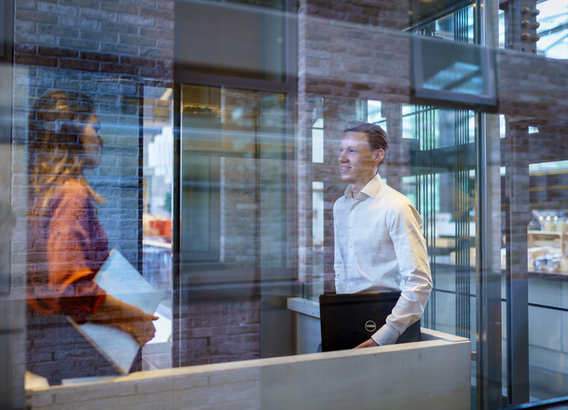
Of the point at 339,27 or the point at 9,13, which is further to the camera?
the point at 339,27

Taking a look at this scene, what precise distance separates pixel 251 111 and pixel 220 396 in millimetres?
1268

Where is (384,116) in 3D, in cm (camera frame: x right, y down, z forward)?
(51, -45, 256)

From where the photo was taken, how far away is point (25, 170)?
5.94 feet

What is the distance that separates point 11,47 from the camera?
1.83 meters

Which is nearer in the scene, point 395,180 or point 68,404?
point 68,404

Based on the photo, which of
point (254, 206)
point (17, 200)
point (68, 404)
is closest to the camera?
point (68, 404)

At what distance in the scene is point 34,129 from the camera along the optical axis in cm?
183

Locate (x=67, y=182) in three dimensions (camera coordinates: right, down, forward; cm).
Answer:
(-81, -9, 190)

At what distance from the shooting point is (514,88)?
299cm

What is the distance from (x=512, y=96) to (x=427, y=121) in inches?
27.6

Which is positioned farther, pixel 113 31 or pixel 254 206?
pixel 254 206

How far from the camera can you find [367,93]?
2.56m

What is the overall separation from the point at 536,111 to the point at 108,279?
259cm

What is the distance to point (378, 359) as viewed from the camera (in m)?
1.75

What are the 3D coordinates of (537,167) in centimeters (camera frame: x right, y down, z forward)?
(152, -23, 304)

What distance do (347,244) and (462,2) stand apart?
147 centimetres

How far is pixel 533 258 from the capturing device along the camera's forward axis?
9.76ft

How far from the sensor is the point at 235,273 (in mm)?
2322

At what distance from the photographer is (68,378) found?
172cm

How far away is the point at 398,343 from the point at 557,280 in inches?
62.6

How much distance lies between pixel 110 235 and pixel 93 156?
0.31 m

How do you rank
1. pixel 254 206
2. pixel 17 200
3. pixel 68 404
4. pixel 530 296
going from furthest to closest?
pixel 530 296 → pixel 254 206 → pixel 17 200 → pixel 68 404
